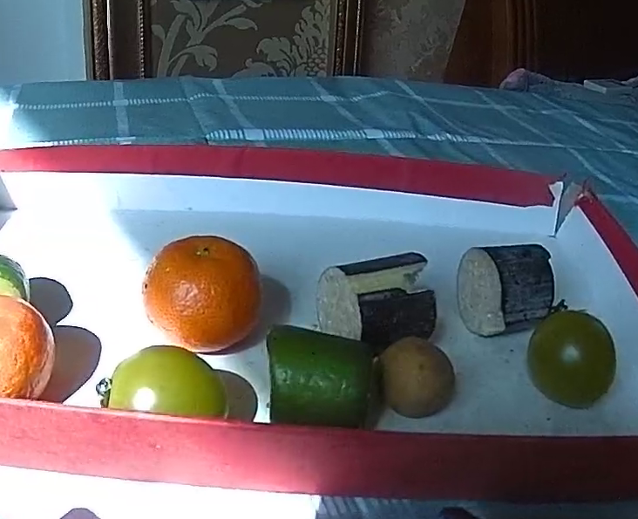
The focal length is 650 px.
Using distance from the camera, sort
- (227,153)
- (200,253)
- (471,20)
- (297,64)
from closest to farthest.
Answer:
(200,253), (227,153), (297,64), (471,20)

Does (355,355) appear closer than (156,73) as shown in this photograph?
Yes

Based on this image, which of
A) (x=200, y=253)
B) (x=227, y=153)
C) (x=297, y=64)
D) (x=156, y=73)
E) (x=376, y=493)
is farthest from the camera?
(x=297, y=64)

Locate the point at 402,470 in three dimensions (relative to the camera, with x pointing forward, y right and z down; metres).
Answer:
(0.174, 0.024, 0.058)

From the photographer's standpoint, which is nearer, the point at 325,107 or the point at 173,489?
the point at 173,489

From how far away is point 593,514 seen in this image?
0.609 ft

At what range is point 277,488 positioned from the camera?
0.177m

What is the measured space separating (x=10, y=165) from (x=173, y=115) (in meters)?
0.188

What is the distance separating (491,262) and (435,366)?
0.058m

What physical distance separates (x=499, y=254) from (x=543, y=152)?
0.976ft

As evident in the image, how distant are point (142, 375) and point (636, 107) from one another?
80.8 cm

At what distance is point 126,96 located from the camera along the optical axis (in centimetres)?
52.5

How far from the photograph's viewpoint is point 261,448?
16.6cm

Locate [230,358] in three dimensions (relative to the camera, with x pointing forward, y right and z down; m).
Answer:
(0.231, -0.032, 0.036)

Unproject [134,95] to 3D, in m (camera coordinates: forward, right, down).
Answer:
(0.526, -0.152, -0.143)

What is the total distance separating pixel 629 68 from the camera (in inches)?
48.92

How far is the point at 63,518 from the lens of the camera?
0.162 m

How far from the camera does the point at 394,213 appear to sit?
33.6cm

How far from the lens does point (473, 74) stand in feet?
3.540

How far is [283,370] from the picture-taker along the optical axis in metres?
0.187

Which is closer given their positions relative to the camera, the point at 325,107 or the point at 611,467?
the point at 611,467

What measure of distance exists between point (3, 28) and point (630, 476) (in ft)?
2.619

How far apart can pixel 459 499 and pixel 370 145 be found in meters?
0.309
